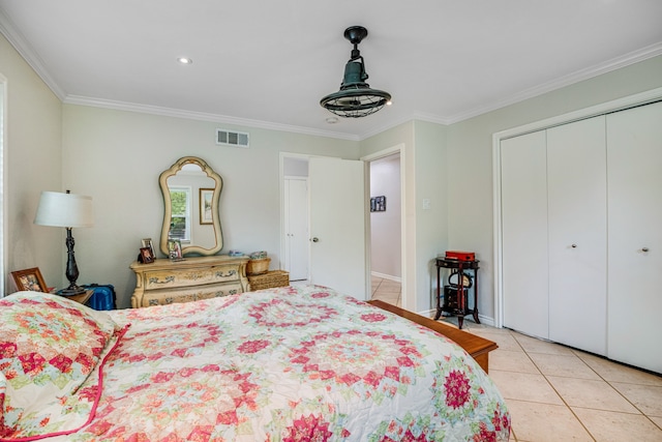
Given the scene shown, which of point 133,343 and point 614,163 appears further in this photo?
point 614,163

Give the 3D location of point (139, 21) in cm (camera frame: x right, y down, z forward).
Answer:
(-117, -122, 190)

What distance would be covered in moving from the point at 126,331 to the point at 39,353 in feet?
1.71

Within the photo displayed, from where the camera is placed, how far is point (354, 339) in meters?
1.35

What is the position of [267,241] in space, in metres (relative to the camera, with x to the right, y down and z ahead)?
(-0.79, 0.26, 3.86)

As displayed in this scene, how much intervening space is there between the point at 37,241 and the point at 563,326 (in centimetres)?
451

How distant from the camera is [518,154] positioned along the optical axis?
3146 mm

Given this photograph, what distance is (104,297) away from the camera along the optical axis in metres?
2.76

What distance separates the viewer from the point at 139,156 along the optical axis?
3256mm

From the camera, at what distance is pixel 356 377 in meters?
1.07

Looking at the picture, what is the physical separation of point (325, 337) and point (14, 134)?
2.44 metres

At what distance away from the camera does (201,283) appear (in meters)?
3.13

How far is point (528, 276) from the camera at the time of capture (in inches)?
122

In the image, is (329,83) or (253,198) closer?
(329,83)

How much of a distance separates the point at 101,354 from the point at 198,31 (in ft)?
6.27

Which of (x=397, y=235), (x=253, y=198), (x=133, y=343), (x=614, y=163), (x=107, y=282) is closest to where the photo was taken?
(x=133, y=343)

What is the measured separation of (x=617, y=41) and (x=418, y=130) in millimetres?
1755

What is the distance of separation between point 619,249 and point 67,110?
5.03 m

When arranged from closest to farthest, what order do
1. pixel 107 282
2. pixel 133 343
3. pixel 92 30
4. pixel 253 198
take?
pixel 133 343, pixel 92 30, pixel 107 282, pixel 253 198

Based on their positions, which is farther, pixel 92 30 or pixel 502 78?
pixel 502 78

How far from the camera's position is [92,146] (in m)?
3.07

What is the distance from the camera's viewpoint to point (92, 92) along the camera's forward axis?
2914 millimetres

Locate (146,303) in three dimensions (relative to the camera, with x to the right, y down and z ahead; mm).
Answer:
(-1698, 761, 2859)
